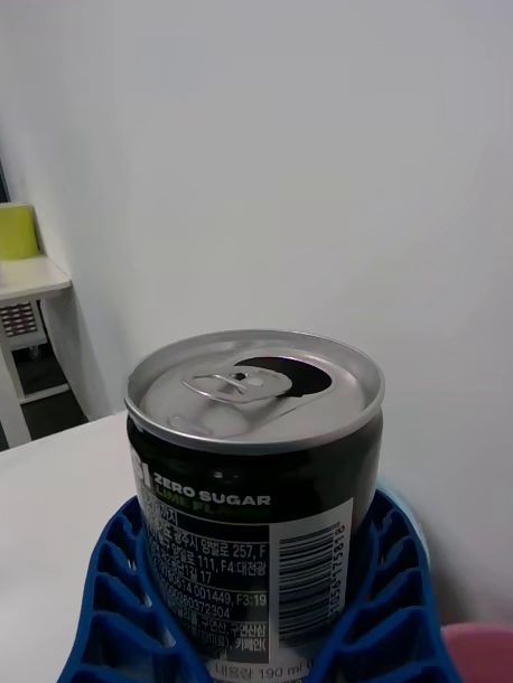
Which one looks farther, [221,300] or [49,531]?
[49,531]

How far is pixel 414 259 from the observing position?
24.9cm

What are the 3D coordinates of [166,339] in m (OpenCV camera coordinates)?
(-0.141, -0.002, 0.694)

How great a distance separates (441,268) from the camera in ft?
0.773

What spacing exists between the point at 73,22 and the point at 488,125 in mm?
757

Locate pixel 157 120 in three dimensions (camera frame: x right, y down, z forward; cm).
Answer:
(-11.5, -25.7, 51.0)

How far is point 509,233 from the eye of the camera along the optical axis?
7.92 inches

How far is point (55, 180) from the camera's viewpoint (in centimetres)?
118.9

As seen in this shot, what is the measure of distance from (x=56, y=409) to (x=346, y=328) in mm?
2624

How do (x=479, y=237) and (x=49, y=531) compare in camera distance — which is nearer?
(x=479, y=237)

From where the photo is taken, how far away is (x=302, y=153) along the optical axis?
1.010 feet

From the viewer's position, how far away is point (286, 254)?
356 mm

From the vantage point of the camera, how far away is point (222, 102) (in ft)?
1.248

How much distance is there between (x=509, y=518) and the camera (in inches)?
9.35

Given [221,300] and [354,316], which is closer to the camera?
[354,316]

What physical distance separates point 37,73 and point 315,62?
1.046 meters

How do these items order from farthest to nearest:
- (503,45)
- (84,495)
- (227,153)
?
(84,495) > (227,153) > (503,45)

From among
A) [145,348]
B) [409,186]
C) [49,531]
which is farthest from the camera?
[145,348]

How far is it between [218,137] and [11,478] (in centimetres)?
61.9

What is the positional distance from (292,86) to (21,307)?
3.335 m

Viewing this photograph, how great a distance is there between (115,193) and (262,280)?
452mm

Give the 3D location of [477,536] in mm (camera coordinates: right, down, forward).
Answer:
(132, 117, 259)

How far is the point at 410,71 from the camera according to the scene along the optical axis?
0.222 m
